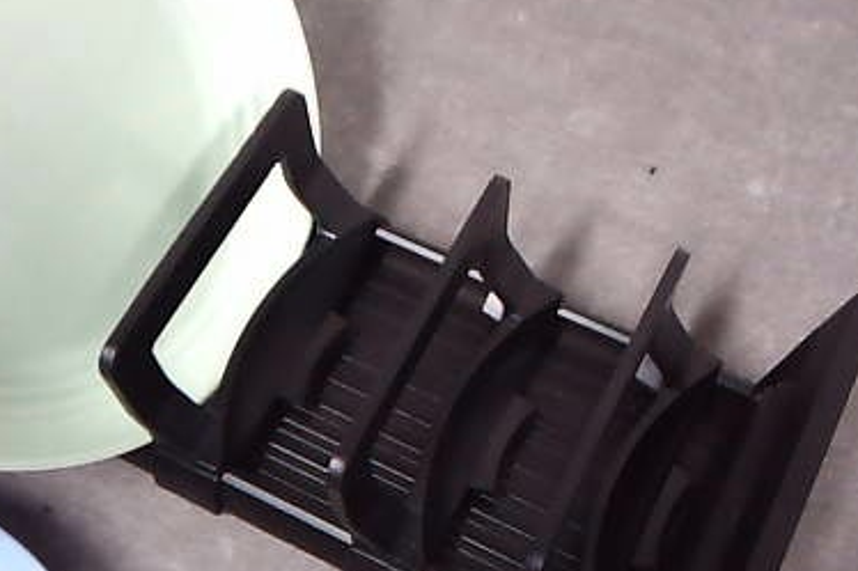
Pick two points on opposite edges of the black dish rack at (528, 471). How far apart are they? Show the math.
Actual span: about 17.8 cm
Edge pixels: (157, 271), (792, 527)
Span in the image = sqrt((792 - 157)^2 + (527 - 271)^2) = 685 px
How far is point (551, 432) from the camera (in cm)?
33.8
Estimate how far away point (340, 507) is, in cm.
27.3
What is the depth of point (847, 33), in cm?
41.2
